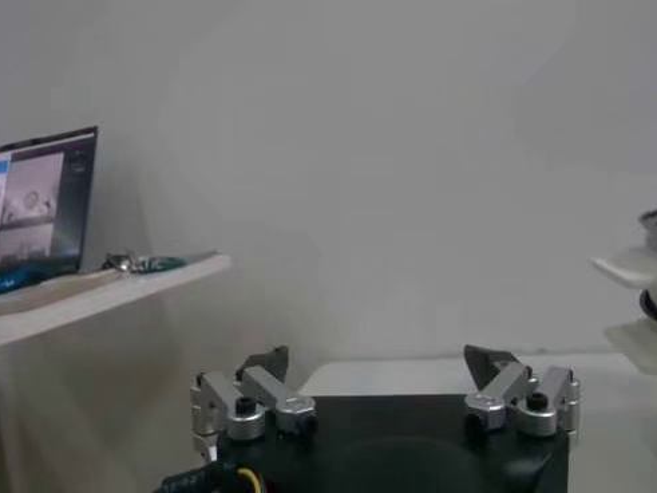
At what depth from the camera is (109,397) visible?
3.187ft

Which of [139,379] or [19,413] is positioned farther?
[19,413]

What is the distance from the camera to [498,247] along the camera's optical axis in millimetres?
650

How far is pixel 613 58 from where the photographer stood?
56.2cm

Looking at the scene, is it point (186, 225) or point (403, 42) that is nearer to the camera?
point (403, 42)

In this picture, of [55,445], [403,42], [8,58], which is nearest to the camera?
[403,42]

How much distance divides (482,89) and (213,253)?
460mm

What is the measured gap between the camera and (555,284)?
630 mm

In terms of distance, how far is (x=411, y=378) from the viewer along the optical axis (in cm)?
62.6

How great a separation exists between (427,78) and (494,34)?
108 millimetres

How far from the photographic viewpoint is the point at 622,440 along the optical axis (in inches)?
16.26

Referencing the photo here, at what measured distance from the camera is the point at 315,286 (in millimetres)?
765

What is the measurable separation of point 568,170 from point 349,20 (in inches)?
15.58

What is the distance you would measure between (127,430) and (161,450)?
9.0 centimetres

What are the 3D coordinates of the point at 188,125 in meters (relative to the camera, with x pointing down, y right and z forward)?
(-0.218, -0.252, 0.807)

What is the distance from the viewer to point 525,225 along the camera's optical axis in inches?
24.92

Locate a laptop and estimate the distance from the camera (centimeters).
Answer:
(8, 201), 82.4 centimeters

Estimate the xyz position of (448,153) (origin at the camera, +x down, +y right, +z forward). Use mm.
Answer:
(-140, 182, 655)
